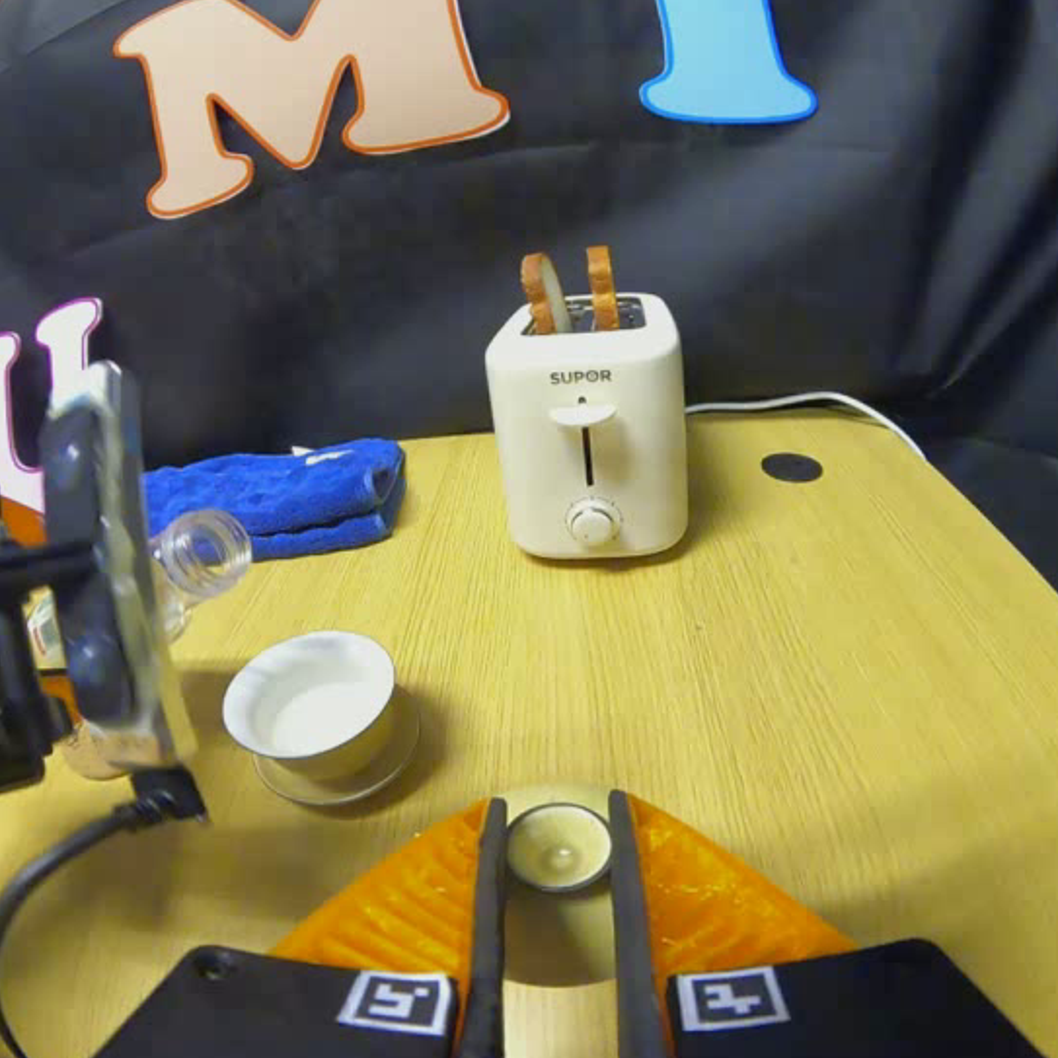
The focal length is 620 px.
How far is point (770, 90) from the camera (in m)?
0.405
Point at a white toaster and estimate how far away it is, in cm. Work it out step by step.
Location: (587, 386)
Edges: (496, 437), (684, 419)
Apparent size = √((684 − 496)² + (437 − 419)²) = 189 px
Physical size ≈ 11.9 cm
Depth = focal length × physical size / apparent size = 620 × 11.9 / 189 = 39.0 cm
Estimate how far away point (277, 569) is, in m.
0.477
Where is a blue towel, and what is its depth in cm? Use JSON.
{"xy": [310, 499], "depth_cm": 49.1}
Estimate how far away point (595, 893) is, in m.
0.113
